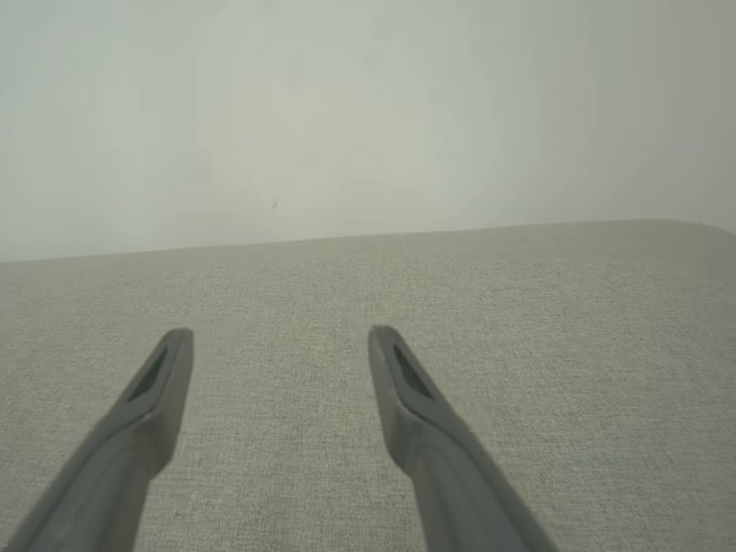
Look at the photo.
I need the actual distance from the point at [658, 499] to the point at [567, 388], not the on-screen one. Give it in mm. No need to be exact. 68 millimeters.
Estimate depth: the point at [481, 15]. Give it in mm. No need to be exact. 551 millimeters.
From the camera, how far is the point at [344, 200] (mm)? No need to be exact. 632 millimeters.
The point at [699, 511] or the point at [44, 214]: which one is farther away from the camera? The point at [44, 214].
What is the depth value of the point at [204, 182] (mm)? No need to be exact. 615 millimeters.
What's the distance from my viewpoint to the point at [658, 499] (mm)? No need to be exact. 191 millimeters.
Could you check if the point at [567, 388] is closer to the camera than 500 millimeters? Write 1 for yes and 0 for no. 1
